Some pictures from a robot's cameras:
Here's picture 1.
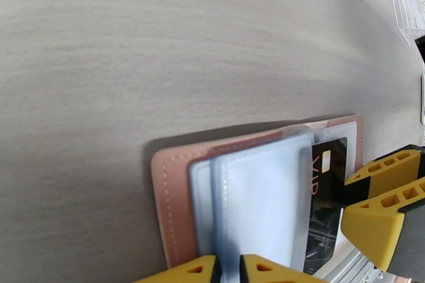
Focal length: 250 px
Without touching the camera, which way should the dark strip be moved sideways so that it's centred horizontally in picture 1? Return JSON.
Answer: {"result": "left"}
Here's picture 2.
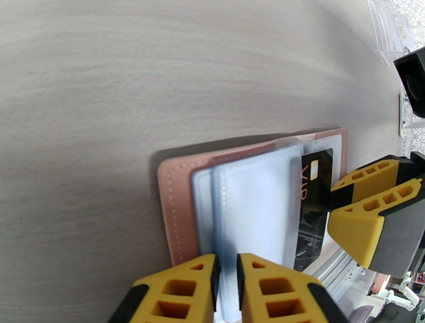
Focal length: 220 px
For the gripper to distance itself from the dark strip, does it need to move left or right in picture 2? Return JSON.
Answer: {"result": "left"}
